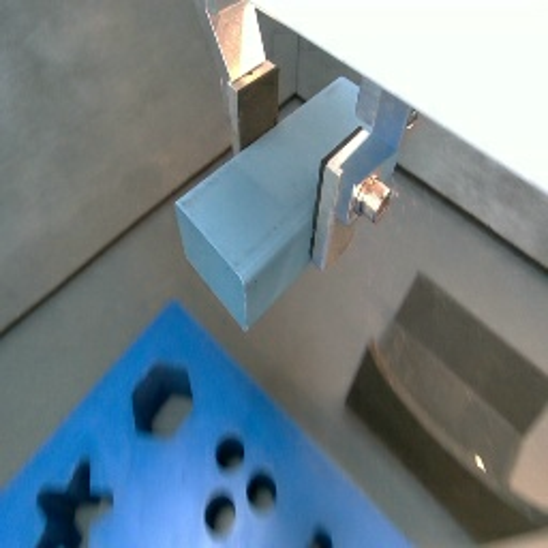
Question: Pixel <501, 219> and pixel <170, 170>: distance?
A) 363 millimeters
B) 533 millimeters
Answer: A

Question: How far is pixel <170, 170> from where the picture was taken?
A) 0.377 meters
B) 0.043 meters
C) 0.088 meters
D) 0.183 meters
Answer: A

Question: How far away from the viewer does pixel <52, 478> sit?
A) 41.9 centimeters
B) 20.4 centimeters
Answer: B

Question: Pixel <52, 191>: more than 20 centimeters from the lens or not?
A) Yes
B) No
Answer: A

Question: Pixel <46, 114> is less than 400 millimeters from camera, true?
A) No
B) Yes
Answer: B

